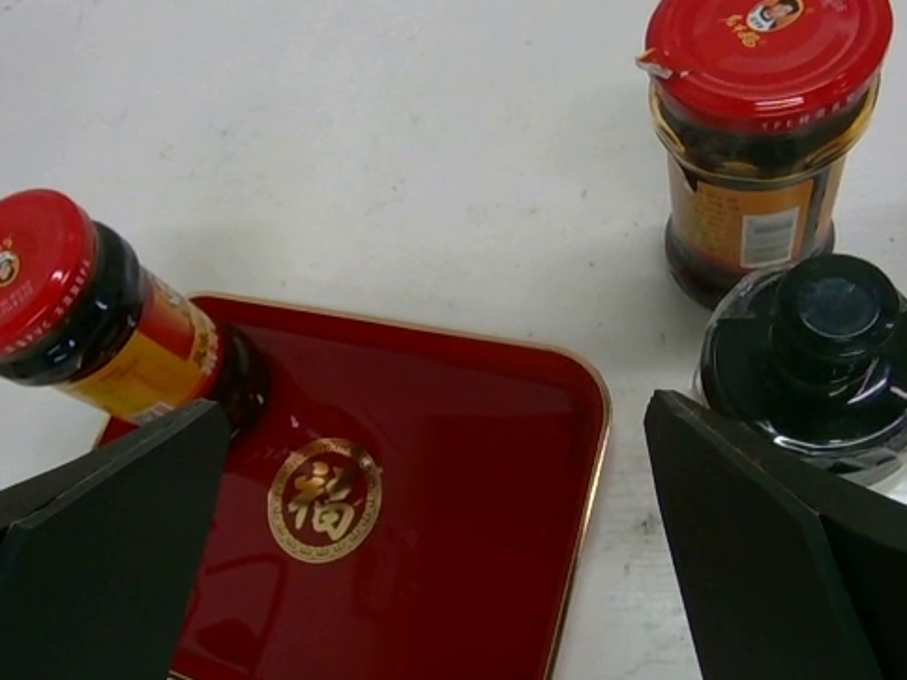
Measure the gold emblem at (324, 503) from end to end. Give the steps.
True span: about 5.5 cm
Endpoints: (324, 439), (324, 562)
Apparent span = 562 - 439 = 123 px
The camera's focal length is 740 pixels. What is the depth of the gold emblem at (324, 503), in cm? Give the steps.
Depth = focal length * true span / apparent span = 740 * 5.5 / 123 = 33.1 cm
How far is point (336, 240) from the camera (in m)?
0.393
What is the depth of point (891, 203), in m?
0.313
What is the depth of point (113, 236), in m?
0.270
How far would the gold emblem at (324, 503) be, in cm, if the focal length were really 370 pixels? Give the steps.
Depth = focal length * true span / apparent span = 370 * 5.5 / 123 = 16.5 cm
